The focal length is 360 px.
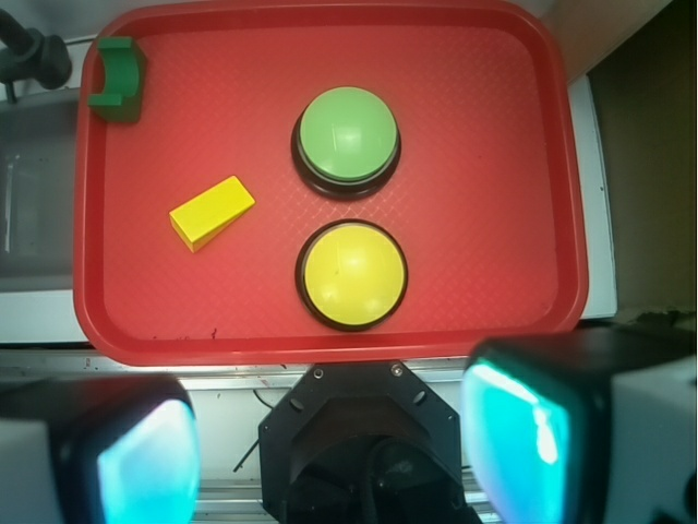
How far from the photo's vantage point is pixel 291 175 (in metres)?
0.293

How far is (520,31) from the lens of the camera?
0.300m

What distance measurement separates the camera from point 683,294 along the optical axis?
0.246m

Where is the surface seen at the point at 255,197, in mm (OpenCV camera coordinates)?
(-61, -57, 291)

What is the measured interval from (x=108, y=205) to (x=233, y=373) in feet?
0.565

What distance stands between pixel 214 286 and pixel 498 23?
0.336 m

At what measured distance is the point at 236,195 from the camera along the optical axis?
275mm

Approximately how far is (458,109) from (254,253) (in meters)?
0.209

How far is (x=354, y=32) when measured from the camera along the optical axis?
30.2 centimetres

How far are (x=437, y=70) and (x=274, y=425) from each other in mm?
315

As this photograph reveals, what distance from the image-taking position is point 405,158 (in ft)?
0.970

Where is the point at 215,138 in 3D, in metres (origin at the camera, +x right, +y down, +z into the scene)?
(-0.096, -0.107, 0.295)

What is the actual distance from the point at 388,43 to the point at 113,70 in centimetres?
23.1

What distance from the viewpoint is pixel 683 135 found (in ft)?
0.760

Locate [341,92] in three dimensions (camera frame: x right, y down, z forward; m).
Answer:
(0.007, -0.125, 0.254)

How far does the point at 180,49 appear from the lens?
30.0 cm

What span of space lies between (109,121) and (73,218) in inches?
3.47

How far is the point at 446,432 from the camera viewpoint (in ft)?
0.837
